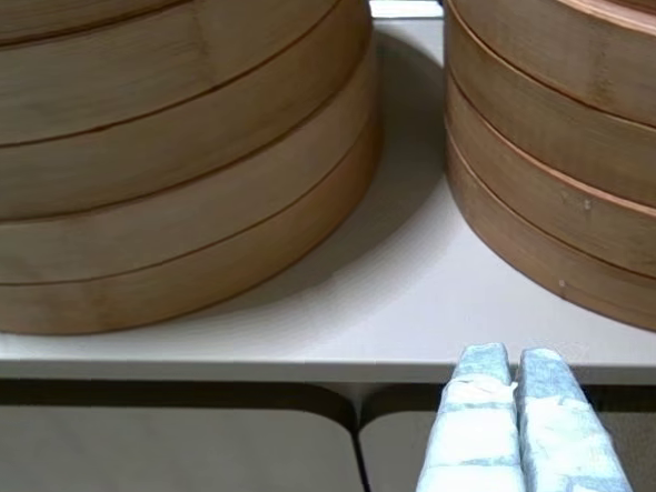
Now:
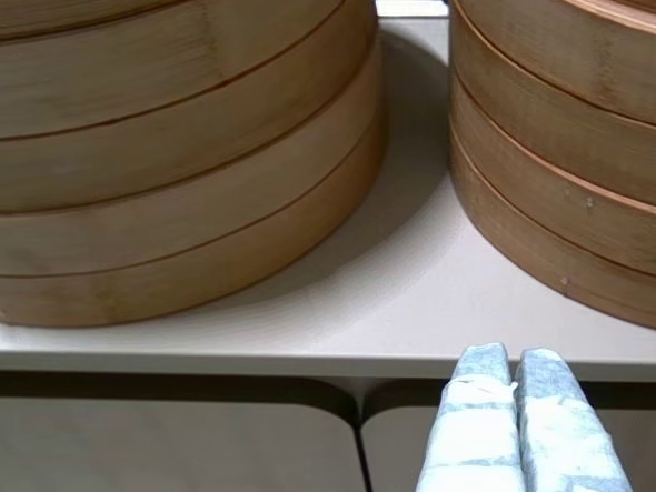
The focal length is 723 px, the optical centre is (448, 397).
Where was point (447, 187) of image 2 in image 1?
[443, 189]
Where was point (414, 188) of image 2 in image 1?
[410, 191]
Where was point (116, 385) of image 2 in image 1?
[111, 393]
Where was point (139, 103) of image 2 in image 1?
[130, 109]
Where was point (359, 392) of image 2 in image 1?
[357, 397]
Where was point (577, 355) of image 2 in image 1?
[575, 359]
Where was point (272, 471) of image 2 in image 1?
[270, 477]
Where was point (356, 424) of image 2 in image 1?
[354, 430]
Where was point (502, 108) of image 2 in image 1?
[497, 110]
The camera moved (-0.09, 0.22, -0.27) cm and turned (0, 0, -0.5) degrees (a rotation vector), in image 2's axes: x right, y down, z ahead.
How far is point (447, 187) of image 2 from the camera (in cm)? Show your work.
Match in image 1: (443, 189)
Lens distortion: small
Corrected for the turn = (443, 189) rotated by (0, 0, 0.5) degrees = (445, 189)
Parallax in x = 445 - 447 = -2 px, too small to triangulate
Estimated depth ~ 38.6 cm
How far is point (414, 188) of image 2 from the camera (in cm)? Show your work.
Match in image 1: (410, 191)
Lens distortion: small
Corrected for the turn = (410, 191) rotated by (0, 0, 0.5) degrees = (412, 191)
Parallax in y = 191 - 188 = 3 px, too small to triangulate
Estimated depth ~ 38.7 cm
